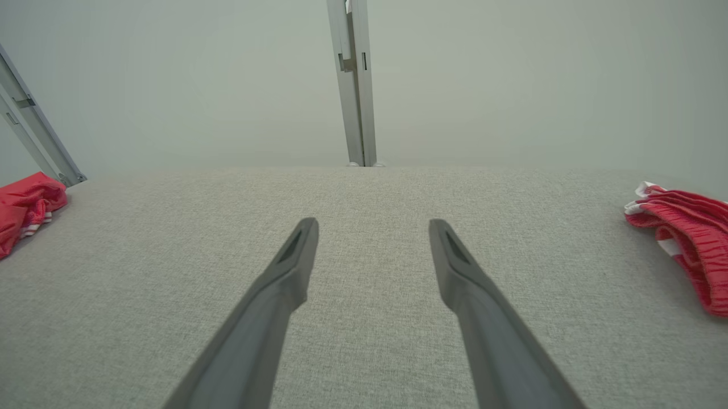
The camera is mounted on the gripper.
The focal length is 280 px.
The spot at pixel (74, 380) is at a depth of 19 centimeters.
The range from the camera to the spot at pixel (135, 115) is 79 centimeters.
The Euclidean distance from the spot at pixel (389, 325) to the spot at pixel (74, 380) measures 23 centimeters.
